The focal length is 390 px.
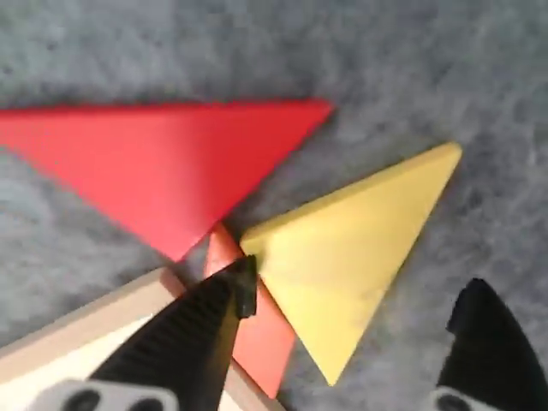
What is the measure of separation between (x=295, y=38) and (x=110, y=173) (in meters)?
0.062

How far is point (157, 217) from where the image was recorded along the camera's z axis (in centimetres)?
11.6

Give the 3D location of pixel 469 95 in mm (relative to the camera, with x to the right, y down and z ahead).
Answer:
(52, -28, 102)

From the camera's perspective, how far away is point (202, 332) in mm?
93

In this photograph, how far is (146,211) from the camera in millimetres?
115

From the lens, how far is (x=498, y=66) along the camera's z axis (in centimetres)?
9.8

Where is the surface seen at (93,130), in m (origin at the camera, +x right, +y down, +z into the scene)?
(-0.047, -0.019, 0.105)

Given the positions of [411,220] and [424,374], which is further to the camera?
[424,374]

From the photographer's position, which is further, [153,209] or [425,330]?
[425,330]

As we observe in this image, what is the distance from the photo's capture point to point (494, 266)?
5.07 inches

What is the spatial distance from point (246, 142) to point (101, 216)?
59 millimetres

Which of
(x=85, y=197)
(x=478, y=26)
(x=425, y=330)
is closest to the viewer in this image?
(x=478, y=26)

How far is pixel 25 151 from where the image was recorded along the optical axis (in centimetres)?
11.0

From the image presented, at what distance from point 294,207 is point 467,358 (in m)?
0.060

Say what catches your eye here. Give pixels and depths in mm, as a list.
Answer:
- red triangle (171, 163): 107 mm

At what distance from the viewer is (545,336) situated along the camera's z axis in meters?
0.139

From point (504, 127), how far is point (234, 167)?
2.91 inches

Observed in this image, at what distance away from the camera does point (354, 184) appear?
4.47 inches
